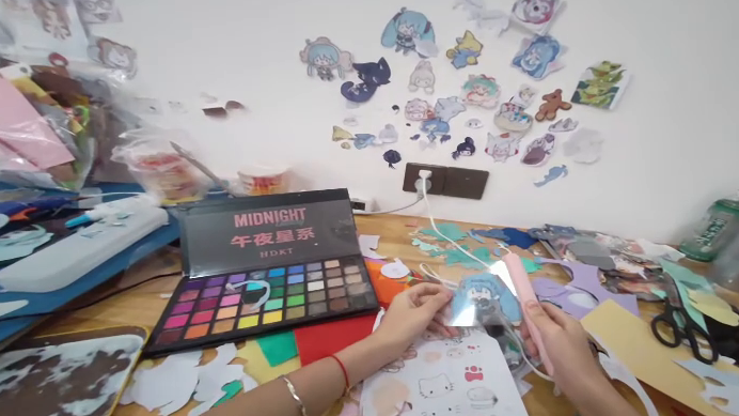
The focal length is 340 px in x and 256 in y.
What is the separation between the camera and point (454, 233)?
2.264 ft

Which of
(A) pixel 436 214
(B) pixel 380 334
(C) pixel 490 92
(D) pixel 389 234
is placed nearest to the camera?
(B) pixel 380 334

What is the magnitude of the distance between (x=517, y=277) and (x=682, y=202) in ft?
1.734

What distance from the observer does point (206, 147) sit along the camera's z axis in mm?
706

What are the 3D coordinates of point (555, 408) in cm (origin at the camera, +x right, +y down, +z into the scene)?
(19.2, 27.5, 32.4)

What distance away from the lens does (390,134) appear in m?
0.661

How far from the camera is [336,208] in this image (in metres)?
0.575

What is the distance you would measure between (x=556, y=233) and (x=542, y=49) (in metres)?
0.459

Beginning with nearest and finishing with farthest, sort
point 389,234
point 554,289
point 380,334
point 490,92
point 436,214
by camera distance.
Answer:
point 380,334 → point 554,289 → point 490,92 → point 389,234 → point 436,214

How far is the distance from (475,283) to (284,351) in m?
0.238

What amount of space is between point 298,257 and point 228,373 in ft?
0.687

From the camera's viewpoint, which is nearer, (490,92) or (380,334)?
(380,334)

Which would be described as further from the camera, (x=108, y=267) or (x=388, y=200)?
(x=388, y=200)

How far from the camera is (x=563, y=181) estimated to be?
638mm

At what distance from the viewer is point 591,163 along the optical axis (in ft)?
1.970

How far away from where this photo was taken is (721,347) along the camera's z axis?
1.609 feet

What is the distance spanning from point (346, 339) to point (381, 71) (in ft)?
1.805

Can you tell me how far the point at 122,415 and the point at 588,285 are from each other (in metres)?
0.595

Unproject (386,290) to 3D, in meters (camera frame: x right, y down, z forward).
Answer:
(0.026, 0.150, 0.466)

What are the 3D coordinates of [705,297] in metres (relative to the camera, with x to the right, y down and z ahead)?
(0.557, 0.199, 0.474)

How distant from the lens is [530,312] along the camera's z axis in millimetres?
351

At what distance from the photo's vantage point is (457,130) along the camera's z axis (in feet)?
2.044

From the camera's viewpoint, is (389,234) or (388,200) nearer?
(389,234)
